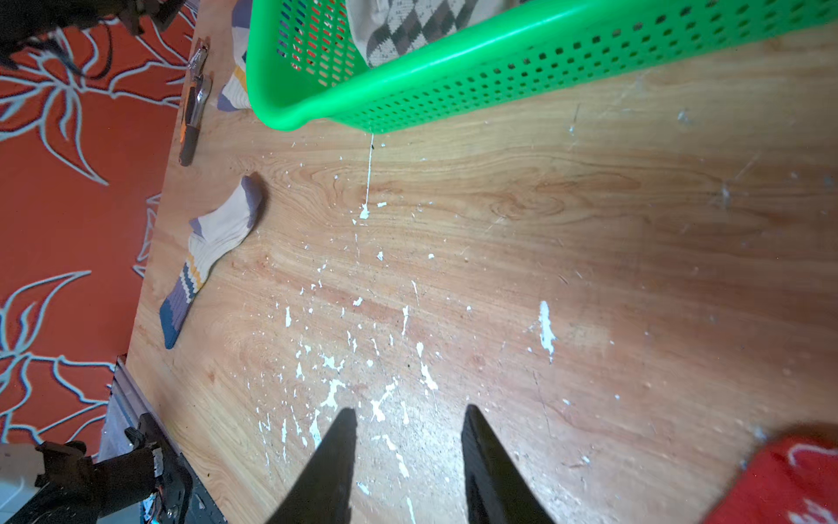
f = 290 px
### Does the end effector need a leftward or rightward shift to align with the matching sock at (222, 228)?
Left

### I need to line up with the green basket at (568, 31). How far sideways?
5.5 centimeters to the right

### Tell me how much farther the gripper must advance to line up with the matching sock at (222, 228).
31.3 centimeters

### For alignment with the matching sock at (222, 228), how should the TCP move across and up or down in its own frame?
26.0 centimeters to the left, then 6.0 centimeters down

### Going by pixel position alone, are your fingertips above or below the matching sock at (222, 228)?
Below

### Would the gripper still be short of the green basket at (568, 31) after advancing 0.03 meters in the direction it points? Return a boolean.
True

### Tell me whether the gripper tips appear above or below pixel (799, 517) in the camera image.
Above

